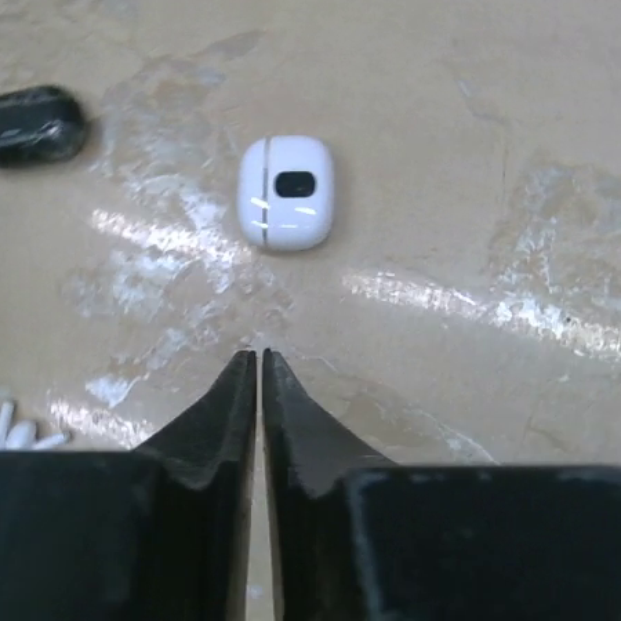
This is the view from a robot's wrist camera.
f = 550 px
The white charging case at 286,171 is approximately four centimetres in width.
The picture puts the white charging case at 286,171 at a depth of twenty-four centimetres.
